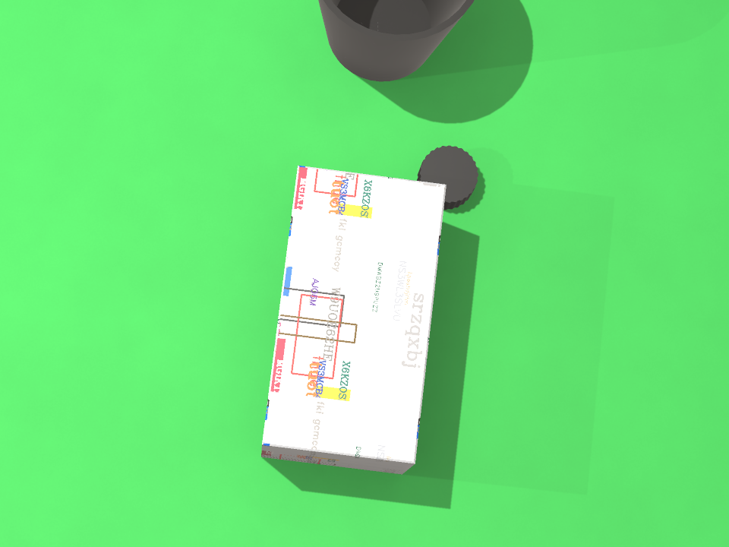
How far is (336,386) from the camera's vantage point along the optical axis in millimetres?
766

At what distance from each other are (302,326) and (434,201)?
8.1 cm

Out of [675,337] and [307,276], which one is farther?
[675,337]

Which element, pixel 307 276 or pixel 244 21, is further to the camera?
pixel 244 21

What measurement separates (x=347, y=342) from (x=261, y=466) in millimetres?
93

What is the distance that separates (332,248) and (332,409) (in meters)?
0.07

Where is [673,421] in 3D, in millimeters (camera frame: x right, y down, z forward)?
(148, 71, 842)

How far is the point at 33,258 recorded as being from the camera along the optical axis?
0.84 meters

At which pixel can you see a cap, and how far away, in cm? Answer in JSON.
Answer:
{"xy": [450, 173], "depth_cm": 84.1}

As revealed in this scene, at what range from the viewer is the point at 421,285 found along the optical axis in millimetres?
776

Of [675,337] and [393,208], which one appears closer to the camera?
[393,208]

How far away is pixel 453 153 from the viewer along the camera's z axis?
84.3cm

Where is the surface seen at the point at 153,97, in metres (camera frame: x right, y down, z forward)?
(-0.102, -0.085, 0.855)

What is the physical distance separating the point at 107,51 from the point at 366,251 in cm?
17.9

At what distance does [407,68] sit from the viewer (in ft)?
2.75

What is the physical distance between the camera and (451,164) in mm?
842

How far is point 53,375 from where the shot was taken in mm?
828

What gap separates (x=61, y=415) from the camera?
0.82 m
